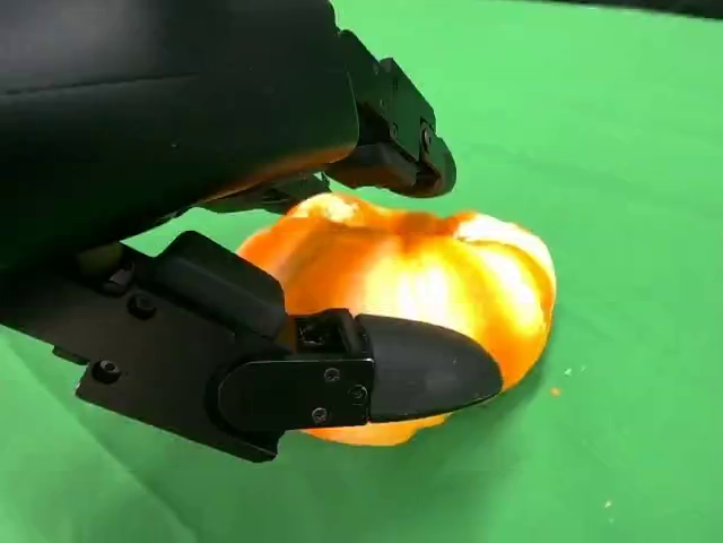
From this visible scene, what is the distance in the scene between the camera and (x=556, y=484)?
0.475 feet

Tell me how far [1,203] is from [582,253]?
20.4 centimetres

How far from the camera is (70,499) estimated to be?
17.9cm

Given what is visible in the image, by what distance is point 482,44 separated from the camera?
0.401 m

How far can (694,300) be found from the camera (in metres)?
0.176

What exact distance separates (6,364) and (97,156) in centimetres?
23.4

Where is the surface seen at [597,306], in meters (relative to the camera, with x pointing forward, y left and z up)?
(0.181, -0.094, -0.013)

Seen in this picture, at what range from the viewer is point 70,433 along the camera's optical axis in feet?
0.648

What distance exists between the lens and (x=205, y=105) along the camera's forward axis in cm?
6.5

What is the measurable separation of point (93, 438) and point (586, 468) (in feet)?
0.656

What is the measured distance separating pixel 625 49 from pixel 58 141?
1.393ft

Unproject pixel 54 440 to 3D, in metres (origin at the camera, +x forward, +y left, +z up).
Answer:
(0.196, 0.140, -0.075)

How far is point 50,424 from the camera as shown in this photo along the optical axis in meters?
0.202

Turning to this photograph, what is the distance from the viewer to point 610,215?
215 mm

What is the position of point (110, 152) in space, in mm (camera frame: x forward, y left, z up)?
(58, 34, 16)

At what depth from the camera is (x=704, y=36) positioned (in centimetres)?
35.6
